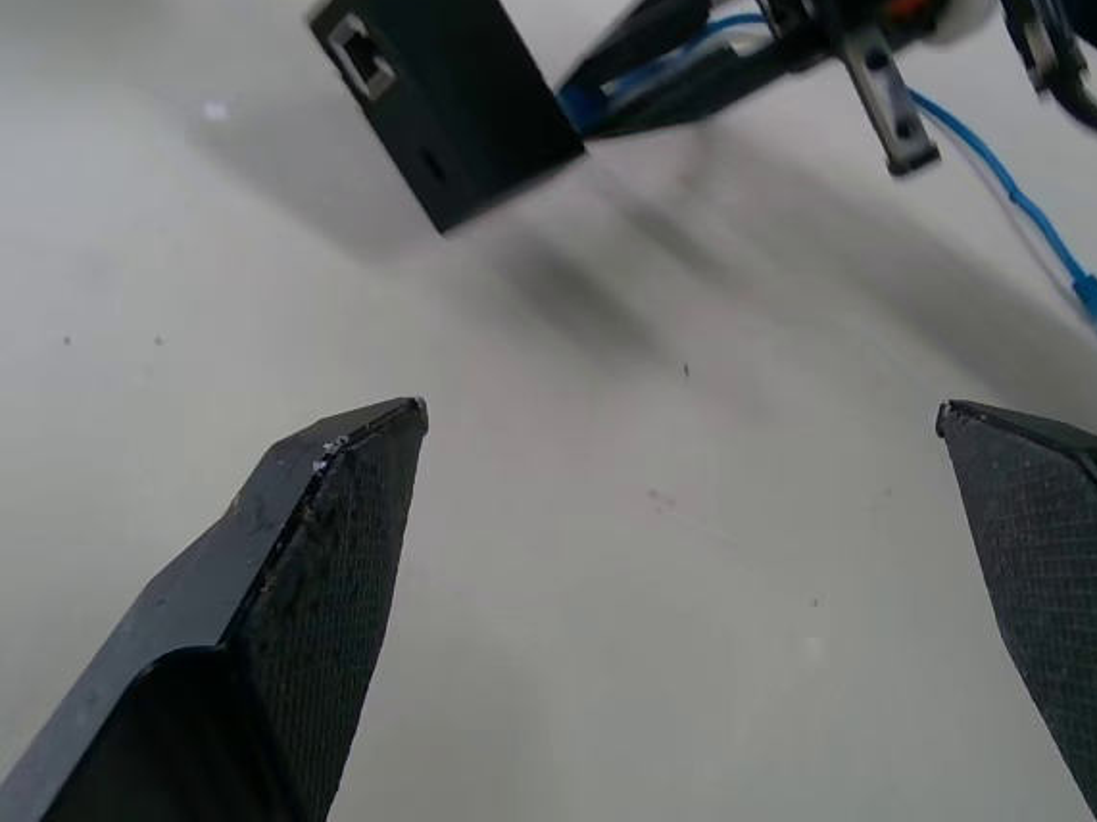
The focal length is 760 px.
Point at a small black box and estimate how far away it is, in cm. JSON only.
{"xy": [425, 45], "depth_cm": 18.0}
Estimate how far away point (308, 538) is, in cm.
6.5
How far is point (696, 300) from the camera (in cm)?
22.9
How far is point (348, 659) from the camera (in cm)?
7.5
